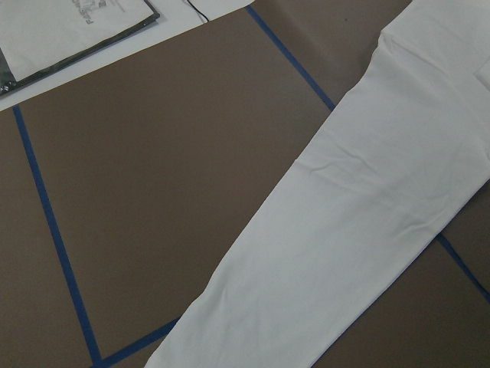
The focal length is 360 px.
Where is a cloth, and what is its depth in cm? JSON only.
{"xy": [396, 159], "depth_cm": 46.0}
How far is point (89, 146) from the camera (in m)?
0.493
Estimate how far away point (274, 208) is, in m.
0.441
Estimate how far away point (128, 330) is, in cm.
38.9
